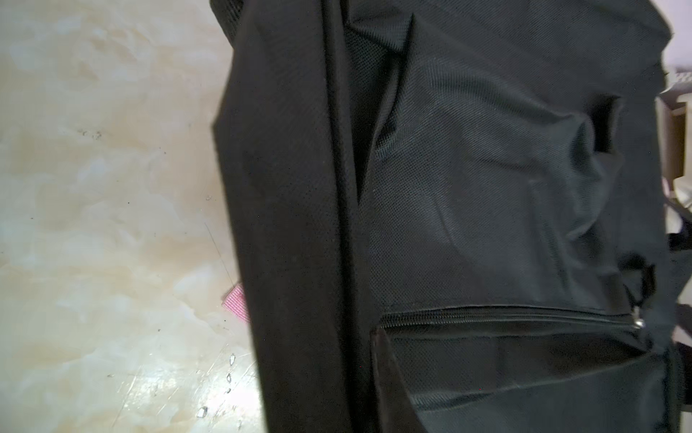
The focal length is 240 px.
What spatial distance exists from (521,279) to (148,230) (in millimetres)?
237

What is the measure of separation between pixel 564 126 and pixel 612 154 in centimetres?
5.2

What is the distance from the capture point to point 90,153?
0.464 ft

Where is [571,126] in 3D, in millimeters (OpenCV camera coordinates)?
(154, -53, 166)

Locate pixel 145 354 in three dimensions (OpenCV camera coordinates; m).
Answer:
(-0.121, 0.081, 0.144)

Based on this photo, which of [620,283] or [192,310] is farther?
[620,283]

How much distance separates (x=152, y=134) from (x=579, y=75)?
11.89 inches

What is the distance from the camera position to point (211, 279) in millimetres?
158

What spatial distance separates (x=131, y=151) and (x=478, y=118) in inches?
8.33

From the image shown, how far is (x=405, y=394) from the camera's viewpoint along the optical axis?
0.198ft

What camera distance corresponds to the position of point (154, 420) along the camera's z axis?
0.468ft

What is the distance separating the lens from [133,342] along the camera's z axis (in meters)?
0.142

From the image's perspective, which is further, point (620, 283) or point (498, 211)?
point (620, 283)

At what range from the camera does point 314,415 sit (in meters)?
0.068

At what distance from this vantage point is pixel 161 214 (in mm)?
151

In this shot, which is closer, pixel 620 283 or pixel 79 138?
pixel 79 138

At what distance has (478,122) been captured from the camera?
0.144 meters

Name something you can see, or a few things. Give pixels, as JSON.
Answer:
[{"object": "front-pocket zipper", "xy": [506, 314]}]
